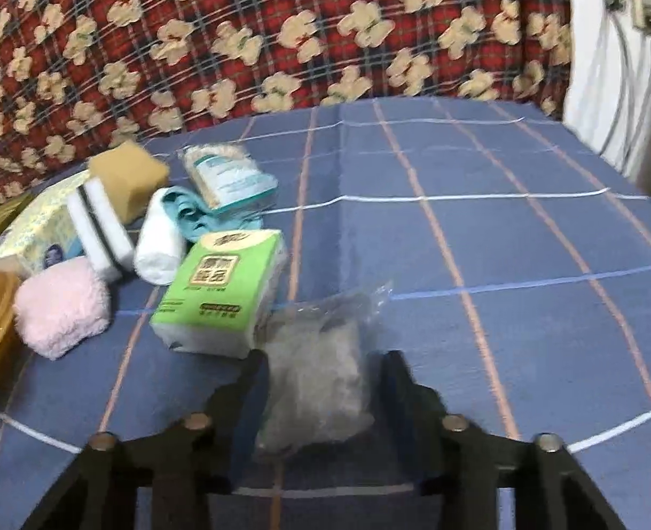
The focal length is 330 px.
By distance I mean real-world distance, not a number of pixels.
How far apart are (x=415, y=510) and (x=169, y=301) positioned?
0.132 meters

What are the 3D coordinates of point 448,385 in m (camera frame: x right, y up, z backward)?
(0.050, -0.048, -0.119)

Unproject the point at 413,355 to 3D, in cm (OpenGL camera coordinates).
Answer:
(3.8, -3.8, -13.3)

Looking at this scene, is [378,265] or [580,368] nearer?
[580,368]

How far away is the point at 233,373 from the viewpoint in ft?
0.449

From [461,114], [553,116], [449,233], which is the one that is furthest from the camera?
[553,116]

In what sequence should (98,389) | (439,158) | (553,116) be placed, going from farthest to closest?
(553,116) > (439,158) > (98,389)

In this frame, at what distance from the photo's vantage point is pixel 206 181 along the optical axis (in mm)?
203

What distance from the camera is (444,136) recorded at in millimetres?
315

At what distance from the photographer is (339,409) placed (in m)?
0.106

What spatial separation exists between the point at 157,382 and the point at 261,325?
0.195 ft

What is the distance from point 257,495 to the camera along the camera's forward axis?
0.095m

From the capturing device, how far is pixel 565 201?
20.6 cm

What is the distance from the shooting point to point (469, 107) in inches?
15.50

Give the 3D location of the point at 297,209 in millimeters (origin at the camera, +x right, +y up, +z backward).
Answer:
(-20, 39, -231)

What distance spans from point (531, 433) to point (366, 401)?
0.067m

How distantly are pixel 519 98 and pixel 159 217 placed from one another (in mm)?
537

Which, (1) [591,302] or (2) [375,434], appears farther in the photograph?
(1) [591,302]

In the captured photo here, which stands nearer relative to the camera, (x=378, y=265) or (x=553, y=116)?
(x=378, y=265)

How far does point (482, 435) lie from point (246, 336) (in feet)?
0.308

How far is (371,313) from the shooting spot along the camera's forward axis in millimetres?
152

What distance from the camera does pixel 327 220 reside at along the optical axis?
21.6 cm

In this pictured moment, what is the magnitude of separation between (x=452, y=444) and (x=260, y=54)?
0.495 metres
